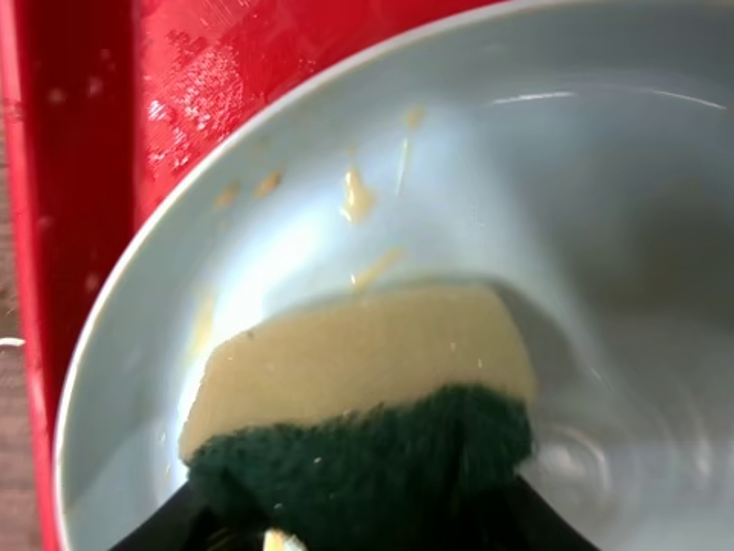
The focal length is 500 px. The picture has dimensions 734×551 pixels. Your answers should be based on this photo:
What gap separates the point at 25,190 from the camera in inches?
3.19

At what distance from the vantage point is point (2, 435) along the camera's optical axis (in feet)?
0.359

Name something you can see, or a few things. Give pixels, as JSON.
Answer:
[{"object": "yellow-and-green sponge", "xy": [360, 375]}]

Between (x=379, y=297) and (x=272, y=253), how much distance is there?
0.021 metres

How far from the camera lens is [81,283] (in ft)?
0.296

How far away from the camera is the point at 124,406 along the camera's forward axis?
0.309 ft

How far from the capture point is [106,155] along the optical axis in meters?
0.088

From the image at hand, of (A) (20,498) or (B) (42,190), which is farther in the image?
(A) (20,498)

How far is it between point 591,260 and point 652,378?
29mm

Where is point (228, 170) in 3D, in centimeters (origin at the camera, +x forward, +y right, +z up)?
(8.1, -2.3, 1.7)

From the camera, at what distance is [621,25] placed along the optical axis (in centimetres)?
7.5

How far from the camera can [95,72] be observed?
84mm

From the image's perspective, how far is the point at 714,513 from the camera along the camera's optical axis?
4.16 inches

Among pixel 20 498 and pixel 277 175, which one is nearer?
pixel 277 175

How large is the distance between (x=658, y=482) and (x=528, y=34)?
3.67 inches

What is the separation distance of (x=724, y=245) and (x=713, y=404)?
0.033 meters

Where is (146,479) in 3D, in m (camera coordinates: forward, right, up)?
(0.101, -0.045, -0.042)
